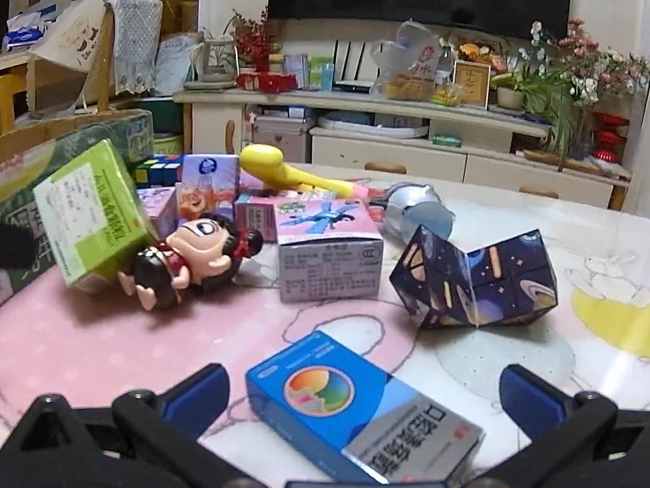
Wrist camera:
Quick one: is the pink carton at (330, 240) under 90 mm wide? Answer yes or no.
=> yes
What's the camera's distance to the doll at (200, 255)? No need to be exact.
=> approx. 250 mm
For this photo, is the cardboard box at (355, 419) or the pink carton at (330, 240) closer to the camera?
=> the cardboard box
